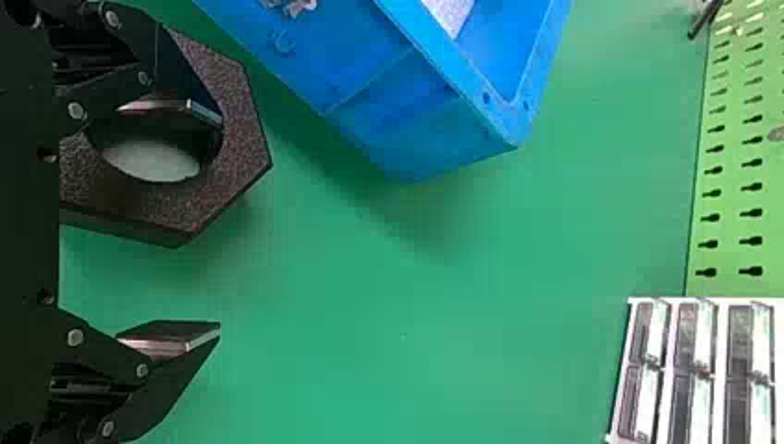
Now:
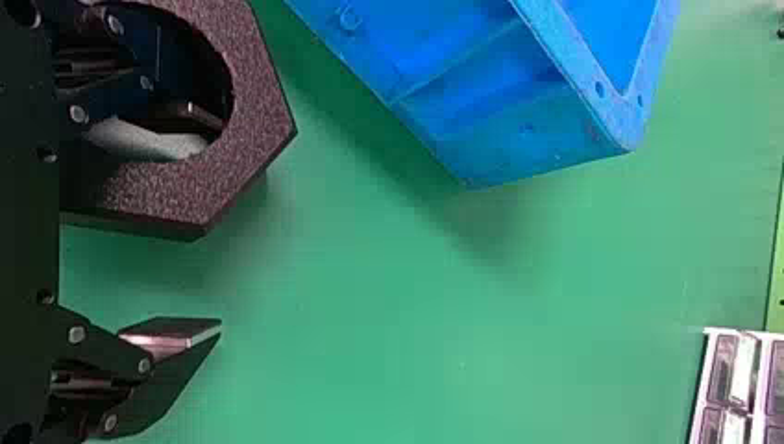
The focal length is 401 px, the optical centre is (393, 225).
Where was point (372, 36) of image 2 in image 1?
[303, 57]
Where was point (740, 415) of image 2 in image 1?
[654, 369]
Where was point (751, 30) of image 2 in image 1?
[663, 31]
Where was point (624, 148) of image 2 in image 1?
[511, 145]
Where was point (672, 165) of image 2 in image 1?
[593, 156]
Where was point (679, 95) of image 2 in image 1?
[597, 93]
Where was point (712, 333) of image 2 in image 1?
[634, 302]
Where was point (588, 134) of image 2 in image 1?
[484, 134]
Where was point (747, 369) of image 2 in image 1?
[660, 330]
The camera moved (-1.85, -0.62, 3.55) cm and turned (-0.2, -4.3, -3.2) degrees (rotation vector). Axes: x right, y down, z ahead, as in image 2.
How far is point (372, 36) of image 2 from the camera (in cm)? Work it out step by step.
Same point in image 1: (303, 57)
Lens distortion: small
Corrected for the turn = (303, 57) rotated by (0.2, 4.3, 3.2) degrees = (343, 54)
Disparity in x = 343 - 372 = -29 px
Pixels from centre = 343 - 393 = -50 px
Depth = (focal length · move right - pixels from centre · move ahead) / disparity = (401 · (-1.85) - (-50) · 3.55) / (-29) = (-741.85 - (-177.5)) / (-29) = -564.35 / (-29) = 19.5 cm
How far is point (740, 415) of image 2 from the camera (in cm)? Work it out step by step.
Same point in image 1: (654, 369)
Lens distortion: small
Corrected for the turn = (654, 369) rotated by (0.2, 4.3, 3.2) degrees = (690, 391)
Disparity in x = 690 - 740 = -50 px
Pixels from centre = 690 - 393 = 297 px
Depth = (focal length · move right - pixels from centre · move ahead) / disparity = (401 · (-1.85) - 297 · 3.55) / (-50) = (-741.85 - 1054.35) / (-50) = -1796.2 / (-50) = 35.9 cm
